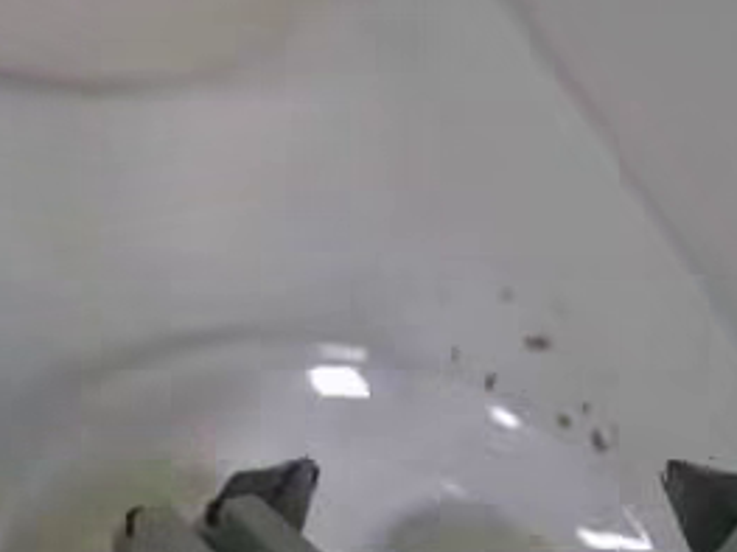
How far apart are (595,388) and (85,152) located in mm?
250

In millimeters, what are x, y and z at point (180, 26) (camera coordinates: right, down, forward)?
(-82, -110, 412)

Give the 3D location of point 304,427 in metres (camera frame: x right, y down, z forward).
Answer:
(-0.023, 0.057, 0.350)

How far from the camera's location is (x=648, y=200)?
0.510 meters

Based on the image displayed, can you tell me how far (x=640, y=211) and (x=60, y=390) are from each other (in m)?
0.325

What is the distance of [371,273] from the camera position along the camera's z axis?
1.344 feet

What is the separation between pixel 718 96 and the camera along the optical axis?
1.643 feet

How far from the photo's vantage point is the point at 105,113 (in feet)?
1.296

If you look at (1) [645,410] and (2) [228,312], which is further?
(1) [645,410]

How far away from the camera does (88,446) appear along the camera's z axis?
0.313 metres

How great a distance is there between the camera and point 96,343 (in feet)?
1.122

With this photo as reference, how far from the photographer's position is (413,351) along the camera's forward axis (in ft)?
1.210

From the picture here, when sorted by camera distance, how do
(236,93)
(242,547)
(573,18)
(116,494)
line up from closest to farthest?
(242,547) < (116,494) < (236,93) < (573,18)

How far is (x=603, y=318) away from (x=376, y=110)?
6.06 inches

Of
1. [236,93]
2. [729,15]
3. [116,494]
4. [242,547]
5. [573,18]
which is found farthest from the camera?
[573,18]

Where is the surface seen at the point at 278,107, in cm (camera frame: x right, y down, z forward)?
(-4.1, -7.9, 43.5)

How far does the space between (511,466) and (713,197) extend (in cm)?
23.8

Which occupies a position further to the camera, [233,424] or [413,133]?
[413,133]

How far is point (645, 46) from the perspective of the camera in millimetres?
523

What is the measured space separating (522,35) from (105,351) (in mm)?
322

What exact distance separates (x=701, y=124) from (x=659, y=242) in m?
0.076

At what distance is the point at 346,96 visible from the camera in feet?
1.493

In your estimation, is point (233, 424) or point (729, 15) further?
point (729, 15)
